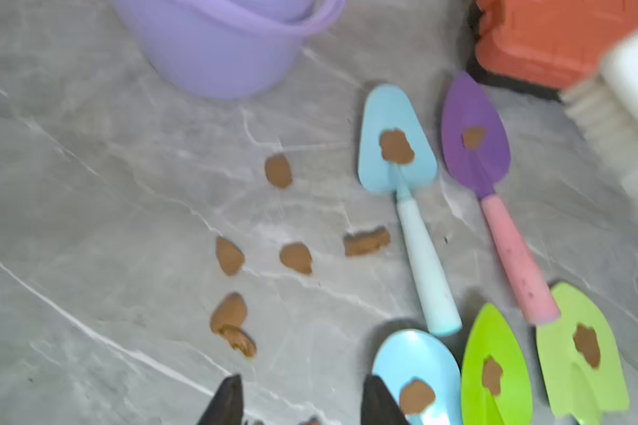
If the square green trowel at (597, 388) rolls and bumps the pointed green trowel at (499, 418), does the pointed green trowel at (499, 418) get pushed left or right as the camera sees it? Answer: left
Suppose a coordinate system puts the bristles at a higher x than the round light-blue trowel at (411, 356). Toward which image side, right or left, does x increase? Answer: right
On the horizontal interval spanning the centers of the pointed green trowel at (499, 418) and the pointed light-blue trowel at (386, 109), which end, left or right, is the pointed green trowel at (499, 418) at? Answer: right
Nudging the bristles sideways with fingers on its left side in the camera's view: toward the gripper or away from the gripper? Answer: away from the gripper
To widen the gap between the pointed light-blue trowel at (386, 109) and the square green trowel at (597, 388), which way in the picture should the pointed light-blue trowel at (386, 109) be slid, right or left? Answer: left
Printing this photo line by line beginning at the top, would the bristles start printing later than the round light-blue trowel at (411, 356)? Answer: no
